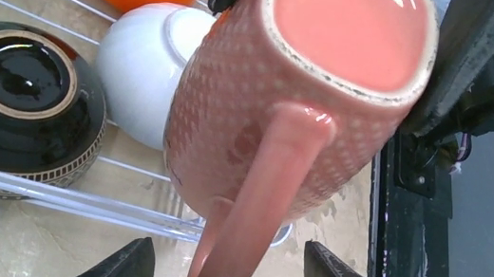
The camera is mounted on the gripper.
Input: Is it necessary for the salmon-pink mug to move right to become aligned with the motionless gripper? Return JSON.
Output: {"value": false}
Input: Relative to where the salmon-pink mug is, is the white bowl at pixel (152, 41) closer to the lens or farther from it? Return JSON.
Output: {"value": "farther"}
Input: gripper close to the white bowl at pixel (152, 41): should it move right or left to line up? Return JSON.
Output: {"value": "left"}
